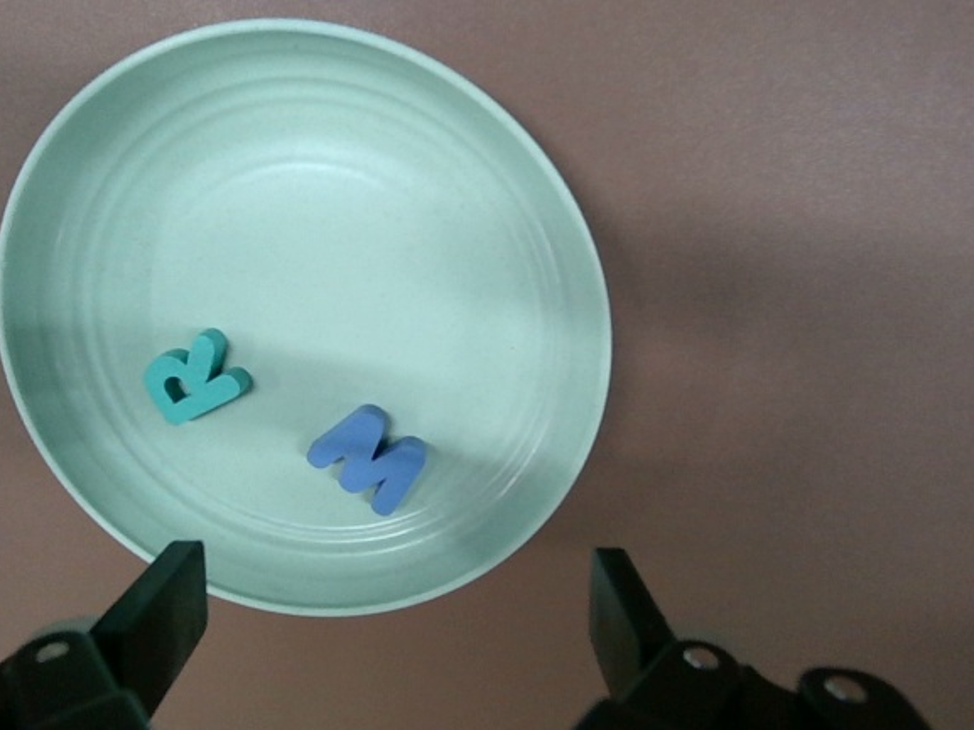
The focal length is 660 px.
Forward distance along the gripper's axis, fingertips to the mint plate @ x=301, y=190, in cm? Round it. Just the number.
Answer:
6
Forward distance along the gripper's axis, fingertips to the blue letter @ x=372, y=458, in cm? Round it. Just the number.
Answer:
7
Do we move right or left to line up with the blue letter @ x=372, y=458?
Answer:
left
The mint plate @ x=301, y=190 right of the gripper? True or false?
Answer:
false
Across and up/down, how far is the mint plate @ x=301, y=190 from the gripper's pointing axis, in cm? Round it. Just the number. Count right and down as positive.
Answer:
-4, -10
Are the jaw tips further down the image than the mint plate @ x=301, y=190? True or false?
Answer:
true
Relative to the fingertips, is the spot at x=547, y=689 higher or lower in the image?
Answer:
lower
